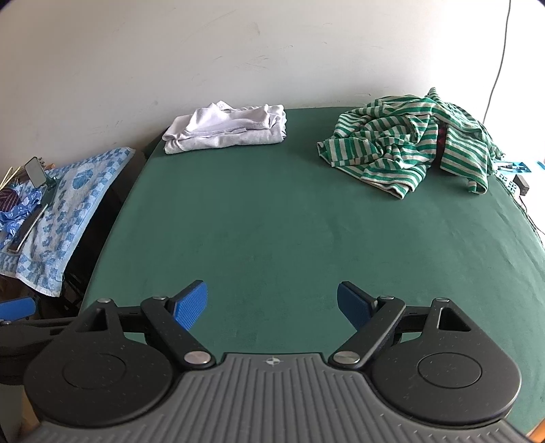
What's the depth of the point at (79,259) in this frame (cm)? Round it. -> 50 cm
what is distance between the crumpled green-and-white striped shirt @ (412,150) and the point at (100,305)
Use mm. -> 507 mm
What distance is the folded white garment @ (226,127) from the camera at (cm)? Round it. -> 53 cm
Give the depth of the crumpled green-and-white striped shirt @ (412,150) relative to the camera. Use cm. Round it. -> 42 cm
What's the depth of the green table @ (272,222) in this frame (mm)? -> 377 mm
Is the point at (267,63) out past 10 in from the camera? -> Yes
